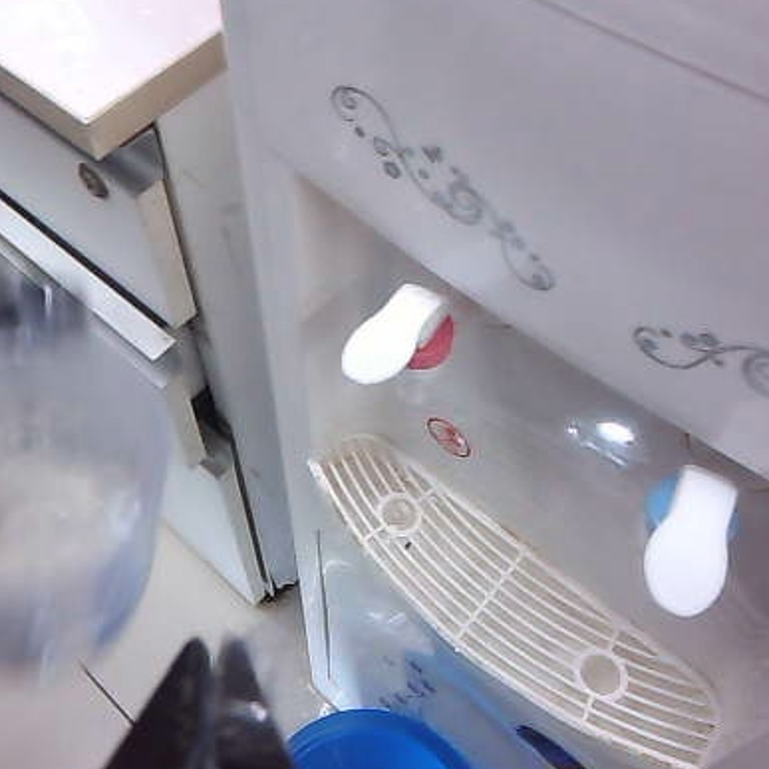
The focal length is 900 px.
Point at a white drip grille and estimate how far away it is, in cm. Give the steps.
Position in the image: (505, 609)
Edge pixels: (475, 661), (548, 564)
Apparent span = sqrt((548 - 475)^2 + (661 - 564)^2) = 121 px
Actual span: about 6.1 cm
Distance = focal length * actual span / apparent span = 900 * 6.1 / 121 = 45.4 cm
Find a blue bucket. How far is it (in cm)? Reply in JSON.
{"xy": [350, 744], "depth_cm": 79.1}
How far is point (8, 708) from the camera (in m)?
1.023
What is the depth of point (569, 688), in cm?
42.5
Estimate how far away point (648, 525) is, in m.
0.274
